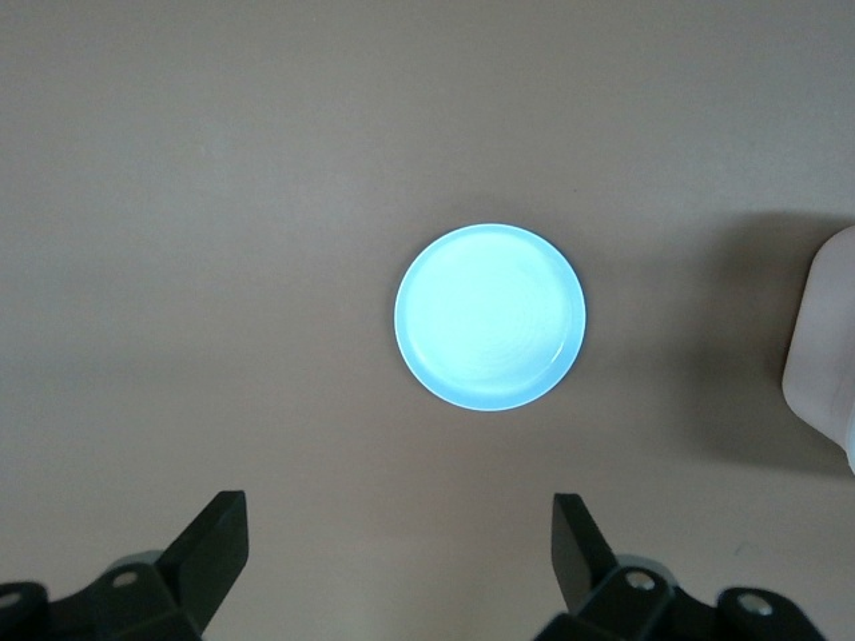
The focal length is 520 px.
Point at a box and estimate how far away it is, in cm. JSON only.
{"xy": [828, 353], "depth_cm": 43.0}
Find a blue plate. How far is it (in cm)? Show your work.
Pixel: (490, 317)
Edge pixels: (394, 317), (585, 317)
Span in the image = 585 − 394 = 191 px
Real span ≈ 18.6 cm
Depth = focal length × real span ÷ span in the image = 520 × 18.6 ÷ 191 = 50.6 cm
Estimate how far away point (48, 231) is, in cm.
53.9
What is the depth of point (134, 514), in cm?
59.7
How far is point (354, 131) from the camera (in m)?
0.50
